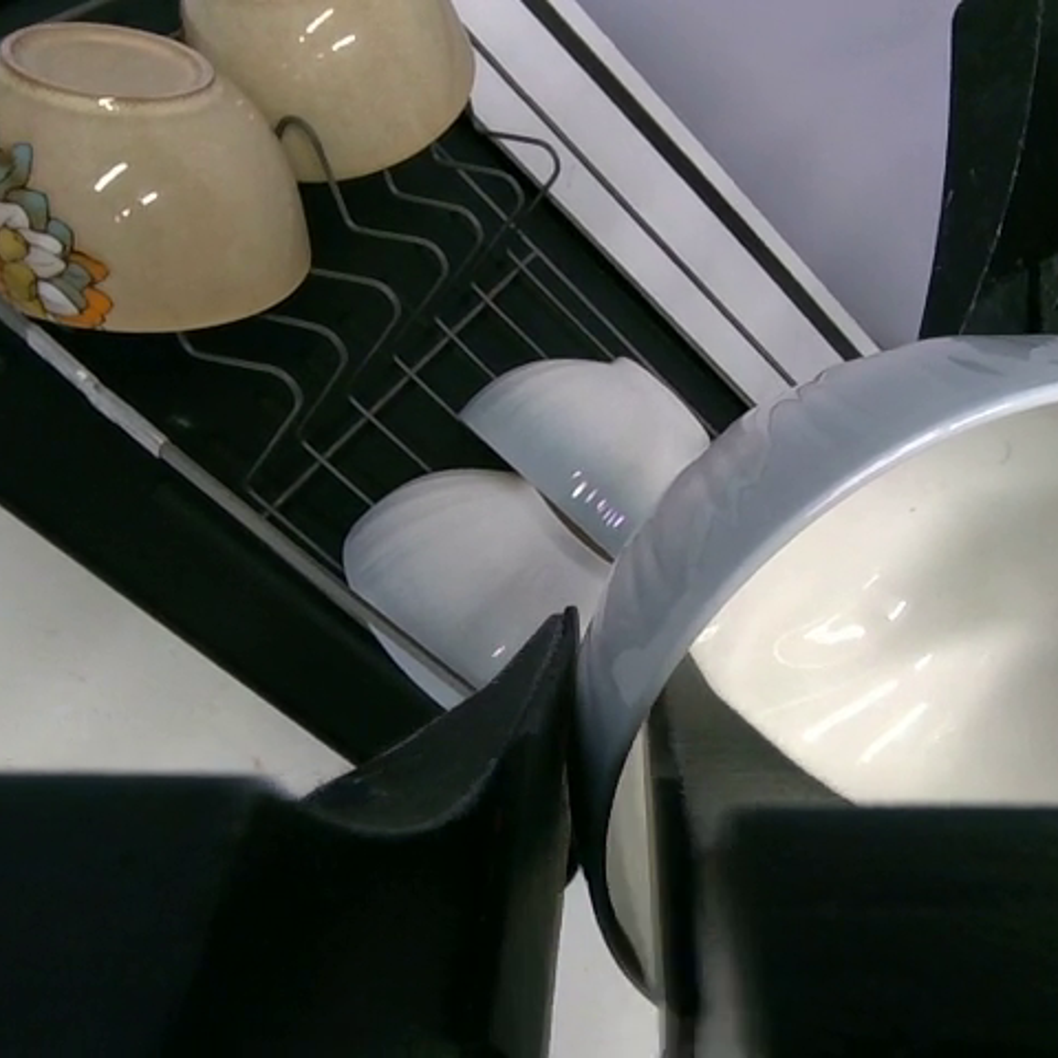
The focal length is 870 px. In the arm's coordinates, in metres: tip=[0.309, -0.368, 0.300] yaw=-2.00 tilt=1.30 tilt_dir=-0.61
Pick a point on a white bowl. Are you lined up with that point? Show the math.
White bowl: pixel (461, 556)
Spot straight below the gripper: (280, 768)
Offset right in the picture ≈ 0.021 m
Offset up in the picture ≈ 0.060 m
Picture right, in the arm's axes = (cos(yaw), sin(yaw)) = (cos(-2.00), sin(-2.00)) = (-0.416, -0.909)
Picture up, in the arm's axes = (-sin(yaw), cos(yaw)) = (0.909, -0.416)
Move = offset right · picture right + offset up · picture up = 0.021 · (-0.416, -0.909) + 0.060 · (0.909, -0.416) = (0.046, -0.044) m
Target = tip + move = (0.309, -0.368) + (0.046, -0.044) = (0.355, -0.412) m
Length of the move = √(0.046² + (-0.044)²) = 0.064 m
Lined up (within 0.02 m)? 0.064 ≥ 0.02, so no
